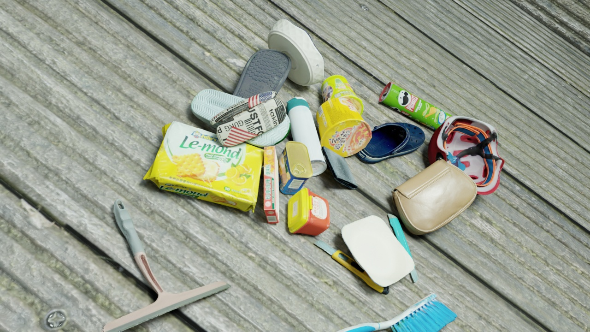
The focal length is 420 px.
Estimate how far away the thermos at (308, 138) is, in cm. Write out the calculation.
Opposite edges: (293, 97), (316, 176)
True size parallel to the image plane ≈ 21.2 cm
Size in the image = √((316 - 293)² + (176 - 97)²) = 82 px
Distance from the camera = focal length × true size / size in the image = 420 × 21.2 / 82 = 108.6 cm
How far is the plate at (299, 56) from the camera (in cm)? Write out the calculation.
Opposite edges: (277, 20), (318, 83)
True size parallel to the image plane ≈ 20.6 cm
Size in the image = √((318 - 277)² + (83 - 20)²) = 75 px
Distance from the camera = focal length × true size / size in the image = 420 × 20.6 / 75 = 115.4 cm
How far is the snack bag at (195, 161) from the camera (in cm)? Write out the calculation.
Opposite edges: (157, 152), (259, 183)
True size parallel to the image plane ≈ 23.3 cm
Size in the image = √((259 - 157)² + (183 - 152)²) = 107 px
Distance from the camera = focal length × true size / size in the image = 420 × 23.3 / 107 = 91.5 cm
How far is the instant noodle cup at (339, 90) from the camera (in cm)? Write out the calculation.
Opposite edges: (321, 89), (363, 104)
True size parallel to the image plane ≈ 12.8 cm
Size in the image = √((363 - 321)² + (104 - 89)²) = 45 px
Distance from the camera = focal length × true size / size in the image = 420 × 12.8 / 45 = 119.5 cm
